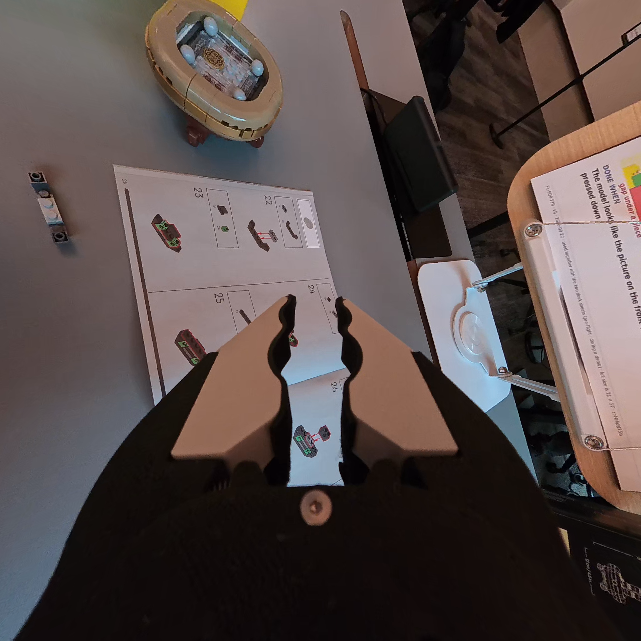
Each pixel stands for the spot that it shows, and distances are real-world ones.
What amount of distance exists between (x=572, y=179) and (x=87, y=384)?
1.336 ft

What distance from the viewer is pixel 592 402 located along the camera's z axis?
0.757ft

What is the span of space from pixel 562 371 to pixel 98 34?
0.477 m

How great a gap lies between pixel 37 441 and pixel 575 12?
25.504 feet

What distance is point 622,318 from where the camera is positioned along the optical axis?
22.3 centimetres

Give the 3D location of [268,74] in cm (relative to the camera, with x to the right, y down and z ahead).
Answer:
(-4.4, -20.6, 22.6)

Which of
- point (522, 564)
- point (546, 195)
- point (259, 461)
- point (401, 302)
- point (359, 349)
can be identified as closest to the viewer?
point (522, 564)

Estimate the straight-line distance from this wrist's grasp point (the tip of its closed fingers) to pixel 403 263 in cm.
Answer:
24.2

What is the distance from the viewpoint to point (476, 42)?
2.646 meters

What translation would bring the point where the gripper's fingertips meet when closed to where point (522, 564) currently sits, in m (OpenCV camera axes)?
(0.034, 0.052, -0.110)

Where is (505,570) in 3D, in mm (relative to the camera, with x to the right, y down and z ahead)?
(29, 40, 43)

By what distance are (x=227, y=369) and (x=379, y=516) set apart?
0.194ft

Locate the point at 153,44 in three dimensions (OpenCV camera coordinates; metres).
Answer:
(-0.114, -0.187, 0.183)

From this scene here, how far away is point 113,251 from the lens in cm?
19.2

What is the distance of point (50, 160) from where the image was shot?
7.18 inches

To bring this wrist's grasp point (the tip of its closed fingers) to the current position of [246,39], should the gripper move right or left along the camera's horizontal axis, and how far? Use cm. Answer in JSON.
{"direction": "left", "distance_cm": 6.0}

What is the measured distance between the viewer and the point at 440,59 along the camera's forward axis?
172.9 centimetres

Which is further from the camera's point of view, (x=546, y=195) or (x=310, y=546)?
(x=546, y=195)

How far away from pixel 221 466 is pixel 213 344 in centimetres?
16.3

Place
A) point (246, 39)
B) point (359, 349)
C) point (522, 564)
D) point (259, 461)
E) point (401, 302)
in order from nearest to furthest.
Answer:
point (522, 564), point (259, 461), point (359, 349), point (246, 39), point (401, 302)

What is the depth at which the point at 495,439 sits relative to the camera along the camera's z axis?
6.6 cm

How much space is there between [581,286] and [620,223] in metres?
0.055

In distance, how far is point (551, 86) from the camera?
3.687 m

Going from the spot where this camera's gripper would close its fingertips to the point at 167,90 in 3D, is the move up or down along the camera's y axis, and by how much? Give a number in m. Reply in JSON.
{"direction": "up", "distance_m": 0.154}

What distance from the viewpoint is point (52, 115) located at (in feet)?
0.615

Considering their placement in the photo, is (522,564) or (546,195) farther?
(546,195)

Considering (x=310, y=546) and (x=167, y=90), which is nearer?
(x=310, y=546)
